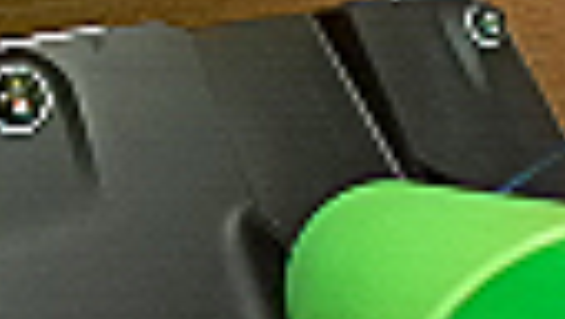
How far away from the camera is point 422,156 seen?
631mm

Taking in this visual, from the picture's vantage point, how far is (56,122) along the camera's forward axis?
18.54 inches

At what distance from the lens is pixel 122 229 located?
0.47m

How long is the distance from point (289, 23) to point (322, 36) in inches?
1.62

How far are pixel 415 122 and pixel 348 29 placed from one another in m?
0.12

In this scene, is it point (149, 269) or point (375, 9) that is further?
point (375, 9)

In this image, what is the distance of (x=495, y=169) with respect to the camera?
0.67m

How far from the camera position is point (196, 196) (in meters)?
0.50

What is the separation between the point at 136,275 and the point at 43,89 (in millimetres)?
166

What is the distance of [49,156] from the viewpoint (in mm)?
461

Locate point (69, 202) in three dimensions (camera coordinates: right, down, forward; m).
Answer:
(-0.165, 0.034, 0.457)

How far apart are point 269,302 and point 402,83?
29.3 cm

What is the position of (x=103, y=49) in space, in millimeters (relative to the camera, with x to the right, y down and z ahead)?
(-157, -96, 509)

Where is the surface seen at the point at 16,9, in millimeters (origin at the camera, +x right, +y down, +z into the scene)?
(-359, -202, 765)

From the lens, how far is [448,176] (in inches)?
25.05

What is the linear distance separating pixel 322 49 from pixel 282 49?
48mm

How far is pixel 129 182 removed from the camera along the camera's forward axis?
1.578ft

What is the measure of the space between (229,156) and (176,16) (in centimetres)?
26.5

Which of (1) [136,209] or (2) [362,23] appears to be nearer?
(1) [136,209]

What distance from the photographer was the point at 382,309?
14.9cm

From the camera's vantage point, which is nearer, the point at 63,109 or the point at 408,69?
the point at 63,109
